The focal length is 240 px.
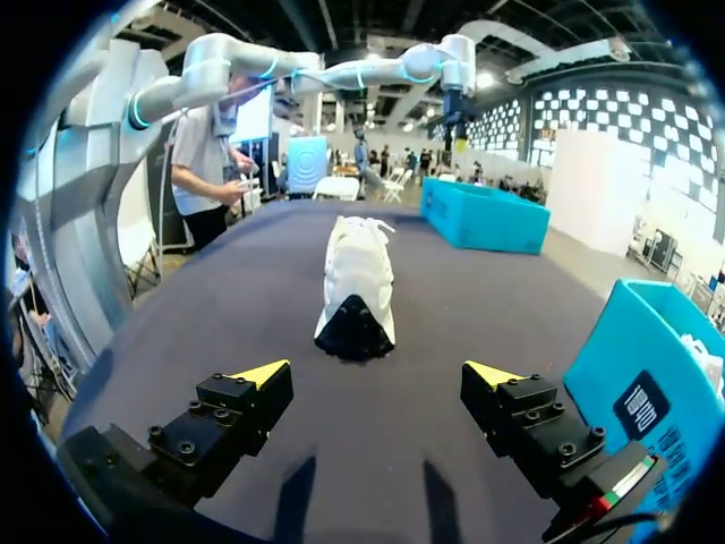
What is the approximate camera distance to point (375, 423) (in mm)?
179

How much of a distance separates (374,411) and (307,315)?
16.4cm

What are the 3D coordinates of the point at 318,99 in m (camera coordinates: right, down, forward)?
(-1.631, -4.913, 5.035)

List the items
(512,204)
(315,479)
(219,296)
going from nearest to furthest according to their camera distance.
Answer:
(315,479)
(219,296)
(512,204)

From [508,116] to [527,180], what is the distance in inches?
83.13

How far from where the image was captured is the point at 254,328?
0.893 feet

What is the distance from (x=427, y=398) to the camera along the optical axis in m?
0.20

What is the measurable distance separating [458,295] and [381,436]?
263 millimetres

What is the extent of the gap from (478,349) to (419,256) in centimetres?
27.5

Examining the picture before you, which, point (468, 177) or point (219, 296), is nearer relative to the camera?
point (219, 296)

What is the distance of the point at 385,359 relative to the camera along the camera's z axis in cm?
24.8

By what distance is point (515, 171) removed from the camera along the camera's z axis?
5.66 metres

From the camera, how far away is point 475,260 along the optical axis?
1.675 feet

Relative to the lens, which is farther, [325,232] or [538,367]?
[325,232]

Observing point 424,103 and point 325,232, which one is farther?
point 424,103

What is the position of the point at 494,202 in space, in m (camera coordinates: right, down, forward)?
(0.281, -0.184, 0.508)

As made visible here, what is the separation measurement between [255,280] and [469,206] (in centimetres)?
47.9

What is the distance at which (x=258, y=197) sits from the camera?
3529mm

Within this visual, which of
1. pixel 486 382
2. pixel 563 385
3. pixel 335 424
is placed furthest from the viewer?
pixel 563 385

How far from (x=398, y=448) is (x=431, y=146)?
728.6 cm

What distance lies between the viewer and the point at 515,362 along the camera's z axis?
24.2 centimetres

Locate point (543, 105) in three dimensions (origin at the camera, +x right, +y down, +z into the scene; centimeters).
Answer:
(448.0, -469.6, 400.3)

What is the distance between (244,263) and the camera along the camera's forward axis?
0.43 m
